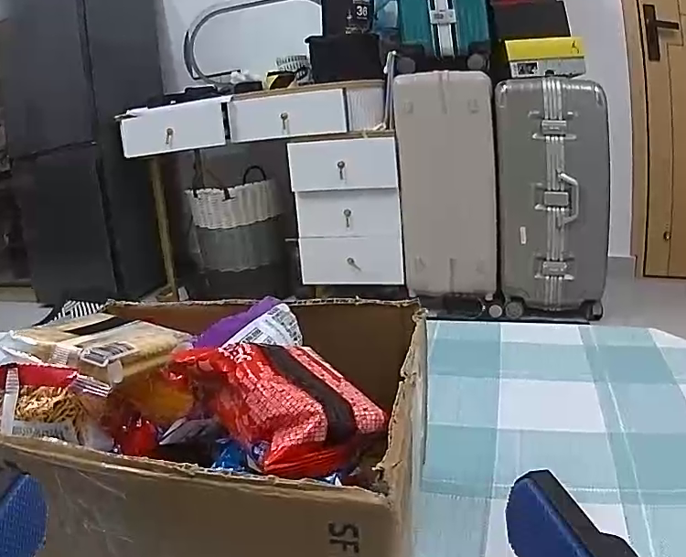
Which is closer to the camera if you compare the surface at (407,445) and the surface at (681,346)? The surface at (407,445)
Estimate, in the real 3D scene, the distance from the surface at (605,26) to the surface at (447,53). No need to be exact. 0.8 m
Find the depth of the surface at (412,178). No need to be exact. 1.7 m
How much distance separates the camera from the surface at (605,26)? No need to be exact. 1.8 m
